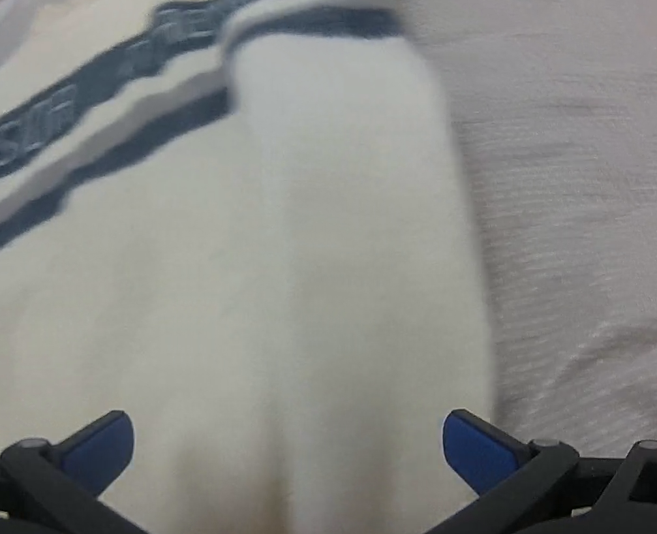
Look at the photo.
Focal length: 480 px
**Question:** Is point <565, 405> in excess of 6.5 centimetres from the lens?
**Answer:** Yes

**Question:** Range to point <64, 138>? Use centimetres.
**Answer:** 36.3 centimetres

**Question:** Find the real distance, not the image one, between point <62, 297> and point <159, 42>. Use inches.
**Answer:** 9.7 inches

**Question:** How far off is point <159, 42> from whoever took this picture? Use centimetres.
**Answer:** 38.6 centimetres

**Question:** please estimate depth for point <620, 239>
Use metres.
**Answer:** 0.190 metres

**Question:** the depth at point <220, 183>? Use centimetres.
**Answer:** 27.3 centimetres

